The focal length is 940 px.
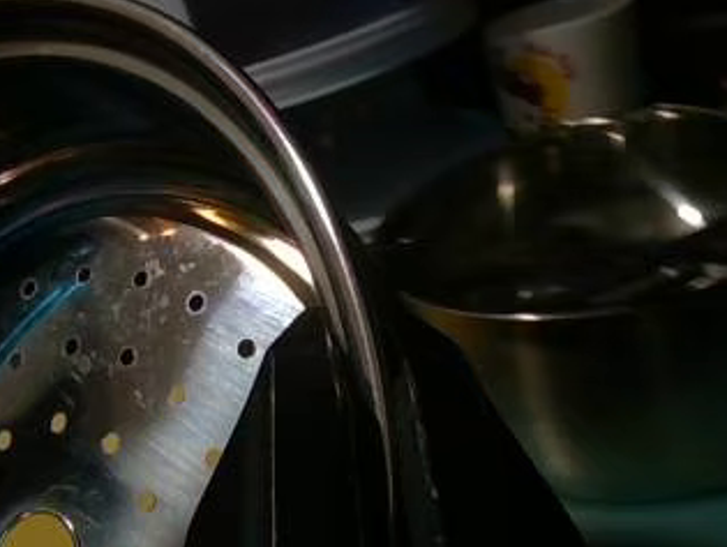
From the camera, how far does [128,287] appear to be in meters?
0.155

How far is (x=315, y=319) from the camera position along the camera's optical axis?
0.091m

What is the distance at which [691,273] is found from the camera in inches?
10.24

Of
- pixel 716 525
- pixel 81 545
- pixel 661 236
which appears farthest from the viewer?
pixel 661 236

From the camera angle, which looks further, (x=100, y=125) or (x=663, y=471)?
(x=663, y=471)

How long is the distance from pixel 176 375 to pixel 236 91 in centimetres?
6.1

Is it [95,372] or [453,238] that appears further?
[453,238]

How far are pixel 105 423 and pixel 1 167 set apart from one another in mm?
50

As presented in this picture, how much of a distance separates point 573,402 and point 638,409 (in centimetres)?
1.7

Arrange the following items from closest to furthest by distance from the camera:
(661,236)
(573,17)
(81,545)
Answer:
(81,545) < (661,236) < (573,17)

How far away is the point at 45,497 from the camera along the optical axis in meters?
0.154

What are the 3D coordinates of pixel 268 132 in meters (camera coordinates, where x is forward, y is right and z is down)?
(0.096, -0.010, -0.015)

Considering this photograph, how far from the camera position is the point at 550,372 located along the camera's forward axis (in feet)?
0.871

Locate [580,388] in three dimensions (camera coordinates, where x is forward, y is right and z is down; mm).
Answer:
(265, 59, 31)

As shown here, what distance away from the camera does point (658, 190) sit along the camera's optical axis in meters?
0.348

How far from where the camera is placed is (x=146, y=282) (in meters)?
0.153

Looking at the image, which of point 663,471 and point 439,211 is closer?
point 663,471

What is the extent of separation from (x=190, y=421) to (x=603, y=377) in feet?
0.488

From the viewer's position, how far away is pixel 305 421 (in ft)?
0.260

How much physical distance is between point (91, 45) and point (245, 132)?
40mm

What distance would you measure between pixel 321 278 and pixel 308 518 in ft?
0.086

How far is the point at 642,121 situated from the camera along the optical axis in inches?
14.09

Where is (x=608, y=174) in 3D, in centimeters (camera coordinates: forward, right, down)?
(35.8, 9.1, -3.8)
